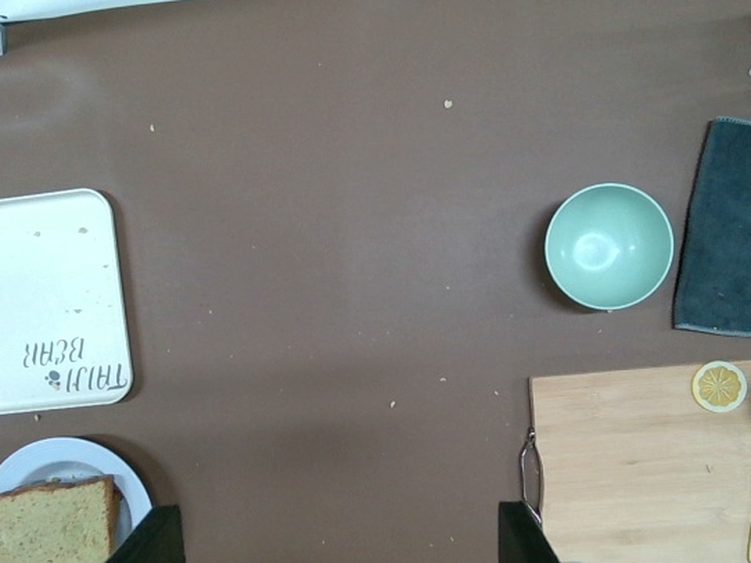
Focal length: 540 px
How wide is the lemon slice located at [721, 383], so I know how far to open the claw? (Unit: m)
0.060 meters
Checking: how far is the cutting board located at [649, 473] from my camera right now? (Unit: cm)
61.2 centimeters
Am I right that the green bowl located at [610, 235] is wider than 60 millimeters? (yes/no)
yes
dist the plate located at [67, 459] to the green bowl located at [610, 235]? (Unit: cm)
69.5 centimeters
